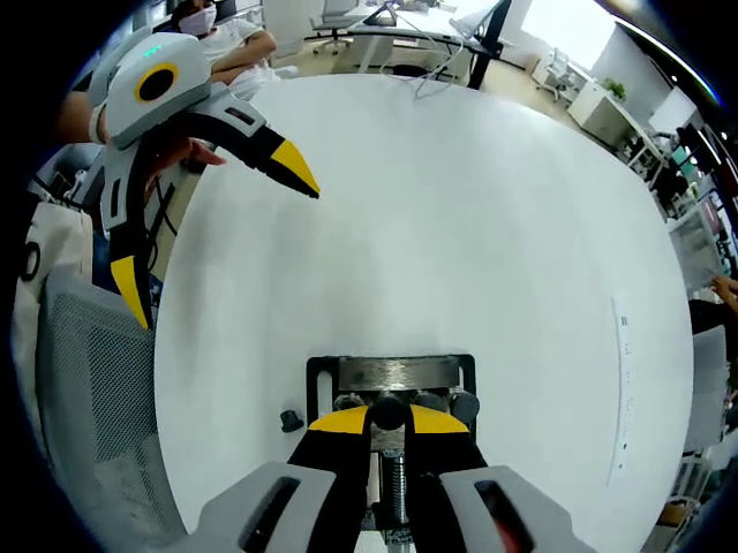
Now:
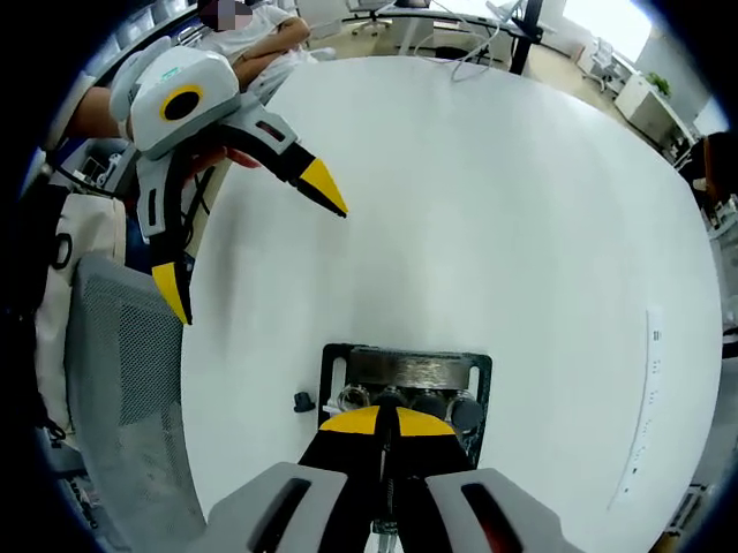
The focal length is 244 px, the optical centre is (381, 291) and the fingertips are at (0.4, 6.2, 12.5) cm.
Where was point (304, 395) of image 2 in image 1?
[291, 413]
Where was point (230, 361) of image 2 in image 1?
[206, 381]
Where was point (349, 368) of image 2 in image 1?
[338, 378]
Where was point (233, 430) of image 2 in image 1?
[217, 456]
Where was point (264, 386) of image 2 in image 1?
[246, 407]
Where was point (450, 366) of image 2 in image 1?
[439, 366]
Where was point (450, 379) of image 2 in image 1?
[441, 378]
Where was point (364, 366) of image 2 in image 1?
[356, 373]
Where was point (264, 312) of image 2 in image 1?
[239, 329]
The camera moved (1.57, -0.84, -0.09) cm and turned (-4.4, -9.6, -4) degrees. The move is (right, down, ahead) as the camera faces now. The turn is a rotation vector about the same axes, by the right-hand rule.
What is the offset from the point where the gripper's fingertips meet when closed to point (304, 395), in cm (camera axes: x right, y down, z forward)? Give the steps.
Same point in image 1: (291, 413)
Lens distortion: too large to triangulate
Estimated depth ≈ 18.2 cm
Right of the camera ≈ -6.4 cm
Down from the camera ≈ 8.6 cm
From the fingertips = (right, down, depth) - fingertips = (-6.4, 8.6, 18.2) - (0.4, 6.2, 12.5) = (-6.8, 2.4, 5.7) cm
Would the fingertips close on that exact spot? no
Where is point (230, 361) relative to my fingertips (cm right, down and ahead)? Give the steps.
Same point in image 1: (206, 381)
Lens distortion: too large to triangulate
Estimated depth ≈ 20.1 cm
Right of the camera ≈ -15.0 cm
Down from the camera ≈ 6.9 cm
From the fingertips = (right, down, depth) - fingertips = (-15.0, 6.9, 20.1) - (0.4, 6.2, 12.5) = (-15.4, 0.7, 7.6) cm
Would the fingertips close on that exact spot? no
